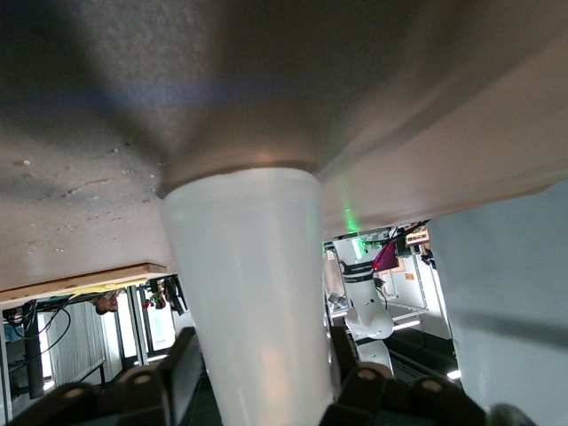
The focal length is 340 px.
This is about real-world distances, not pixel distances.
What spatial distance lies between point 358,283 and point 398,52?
1297mm

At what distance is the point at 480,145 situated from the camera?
169mm

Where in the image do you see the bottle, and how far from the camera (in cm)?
(248, 293), 12.5 cm

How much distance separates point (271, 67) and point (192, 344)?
0.400 feet

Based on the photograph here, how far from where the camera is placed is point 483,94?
9.7 centimetres

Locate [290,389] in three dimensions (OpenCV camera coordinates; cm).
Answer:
(0.2, 6.7, 13.1)

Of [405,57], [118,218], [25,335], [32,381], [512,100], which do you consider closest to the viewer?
[405,57]

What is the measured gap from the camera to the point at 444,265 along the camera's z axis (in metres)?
2.093

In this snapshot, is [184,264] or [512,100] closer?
[512,100]

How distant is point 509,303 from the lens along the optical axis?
5.363ft

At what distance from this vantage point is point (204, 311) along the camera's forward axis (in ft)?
0.434

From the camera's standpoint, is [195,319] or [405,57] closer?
[405,57]

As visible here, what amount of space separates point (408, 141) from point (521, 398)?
2097 millimetres

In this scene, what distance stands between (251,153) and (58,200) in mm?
69

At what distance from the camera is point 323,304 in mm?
145

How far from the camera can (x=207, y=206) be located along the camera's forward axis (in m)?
0.122

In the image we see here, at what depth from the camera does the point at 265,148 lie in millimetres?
106

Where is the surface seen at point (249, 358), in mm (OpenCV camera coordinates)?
(-14, 55, 129)
